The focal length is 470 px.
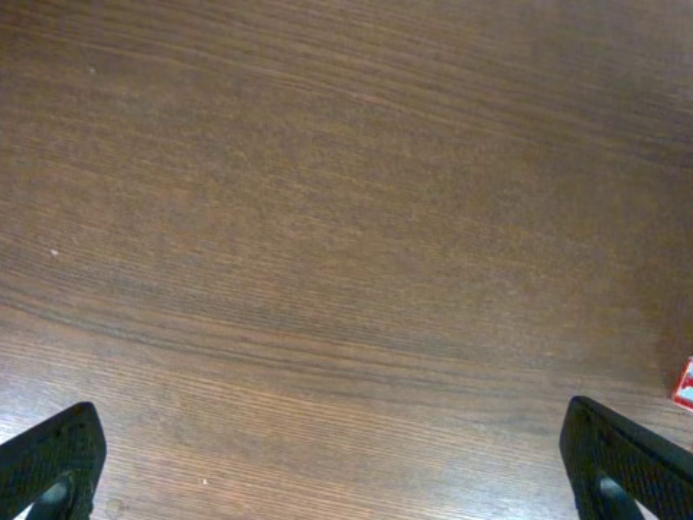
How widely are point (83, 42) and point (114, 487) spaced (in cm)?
25.9

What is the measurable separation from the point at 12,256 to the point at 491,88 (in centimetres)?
29.7

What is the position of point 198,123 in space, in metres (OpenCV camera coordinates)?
(-0.086, -0.079, 0.271)

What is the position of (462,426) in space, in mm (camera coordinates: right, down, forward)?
(68, 98, 277)

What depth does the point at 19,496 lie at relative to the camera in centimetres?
6.9

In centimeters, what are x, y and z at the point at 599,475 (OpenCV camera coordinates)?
(4.5, 3.8, 8.3)

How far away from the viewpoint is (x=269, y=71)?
0.898 feet

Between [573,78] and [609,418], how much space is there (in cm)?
25.8

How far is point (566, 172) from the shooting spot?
0.282m

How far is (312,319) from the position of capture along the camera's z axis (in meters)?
0.273

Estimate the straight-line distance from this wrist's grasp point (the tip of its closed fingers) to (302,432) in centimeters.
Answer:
19.0

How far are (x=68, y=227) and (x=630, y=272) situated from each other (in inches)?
13.09

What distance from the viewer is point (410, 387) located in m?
0.275

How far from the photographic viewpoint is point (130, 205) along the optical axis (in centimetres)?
26.8

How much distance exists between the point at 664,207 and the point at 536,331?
10.9 cm

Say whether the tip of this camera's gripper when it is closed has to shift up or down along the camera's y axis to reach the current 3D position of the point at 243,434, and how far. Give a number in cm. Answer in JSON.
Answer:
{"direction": "down", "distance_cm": 6.7}

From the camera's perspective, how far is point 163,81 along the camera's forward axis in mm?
271

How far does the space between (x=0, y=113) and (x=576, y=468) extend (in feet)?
1.070

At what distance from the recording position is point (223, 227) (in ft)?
0.889

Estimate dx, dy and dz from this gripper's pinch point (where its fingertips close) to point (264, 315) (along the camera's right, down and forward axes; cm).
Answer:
(-4.4, -0.2, 17.6)

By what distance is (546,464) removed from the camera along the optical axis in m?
0.279

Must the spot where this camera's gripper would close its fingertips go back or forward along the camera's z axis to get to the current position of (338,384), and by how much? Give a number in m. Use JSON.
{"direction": "forward", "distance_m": 0.178}

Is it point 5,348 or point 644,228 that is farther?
point 644,228

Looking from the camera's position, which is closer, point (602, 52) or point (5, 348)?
point (5, 348)
